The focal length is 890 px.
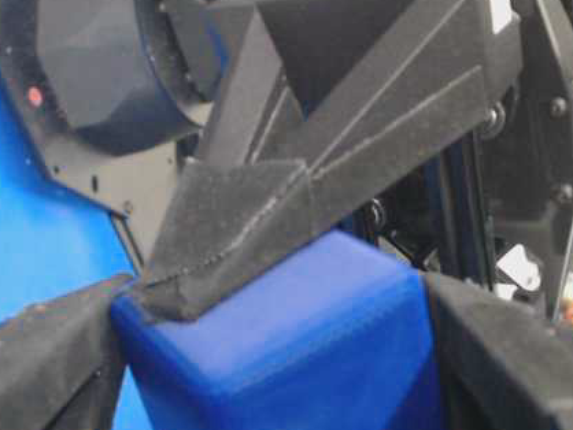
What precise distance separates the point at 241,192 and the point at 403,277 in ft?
0.112

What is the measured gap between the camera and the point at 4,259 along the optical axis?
51.5 cm

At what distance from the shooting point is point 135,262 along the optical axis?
62.8 centimetres

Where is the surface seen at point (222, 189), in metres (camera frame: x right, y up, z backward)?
(-0.011, 0.004, -0.158)

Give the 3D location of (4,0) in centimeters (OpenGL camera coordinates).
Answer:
(-16.6, 12.6, -53.3)

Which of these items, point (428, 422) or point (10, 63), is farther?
point (10, 63)

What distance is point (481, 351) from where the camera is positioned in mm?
117

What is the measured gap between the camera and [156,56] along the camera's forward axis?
1.786 feet

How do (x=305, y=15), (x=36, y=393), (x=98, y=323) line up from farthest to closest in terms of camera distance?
(x=305, y=15) > (x=98, y=323) > (x=36, y=393)

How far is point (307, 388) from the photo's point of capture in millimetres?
129

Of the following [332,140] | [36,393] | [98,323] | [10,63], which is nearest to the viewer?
[36,393]

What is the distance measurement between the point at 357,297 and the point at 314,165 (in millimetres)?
32

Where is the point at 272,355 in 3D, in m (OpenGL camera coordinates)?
(-0.002, -0.020, -0.126)

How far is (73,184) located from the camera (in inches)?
22.13

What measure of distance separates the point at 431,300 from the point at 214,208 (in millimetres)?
40

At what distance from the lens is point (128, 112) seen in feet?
1.844

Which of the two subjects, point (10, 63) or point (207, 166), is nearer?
point (207, 166)

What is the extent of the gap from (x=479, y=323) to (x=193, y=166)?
0.067 metres

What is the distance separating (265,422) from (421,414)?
0.029 m

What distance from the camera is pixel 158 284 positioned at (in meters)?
0.142

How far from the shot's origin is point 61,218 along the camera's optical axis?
1.862 feet

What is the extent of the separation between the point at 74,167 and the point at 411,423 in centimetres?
45.6

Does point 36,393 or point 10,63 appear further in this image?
point 10,63
